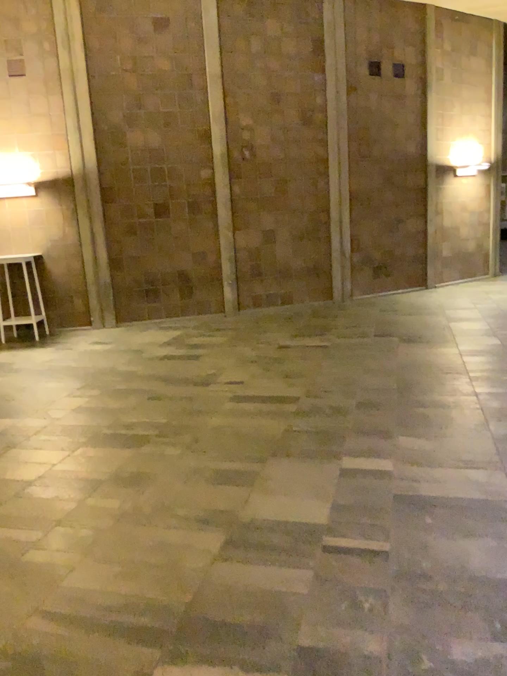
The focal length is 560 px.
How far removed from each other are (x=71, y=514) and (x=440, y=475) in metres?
2.02

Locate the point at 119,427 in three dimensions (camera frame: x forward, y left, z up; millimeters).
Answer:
(4254, 1011, -736)

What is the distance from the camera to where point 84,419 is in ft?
14.7

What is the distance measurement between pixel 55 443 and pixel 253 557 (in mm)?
2074

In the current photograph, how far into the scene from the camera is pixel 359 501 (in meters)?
2.92

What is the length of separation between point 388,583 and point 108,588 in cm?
115

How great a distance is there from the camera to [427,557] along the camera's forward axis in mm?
2416

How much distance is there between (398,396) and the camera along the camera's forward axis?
4.53m

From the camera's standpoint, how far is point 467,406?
4.19 m

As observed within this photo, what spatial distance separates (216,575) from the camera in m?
2.38

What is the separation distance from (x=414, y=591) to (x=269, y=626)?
59cm

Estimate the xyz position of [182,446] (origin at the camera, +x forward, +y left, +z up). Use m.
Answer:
(3.83, 0.48, -0.79)

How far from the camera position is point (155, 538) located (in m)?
2.68

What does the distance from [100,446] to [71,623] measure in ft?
5.99

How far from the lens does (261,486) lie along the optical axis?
3164mm

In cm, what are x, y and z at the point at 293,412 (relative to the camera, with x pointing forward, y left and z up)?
(439, -32, -64)

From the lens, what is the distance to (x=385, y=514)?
277 centimetres
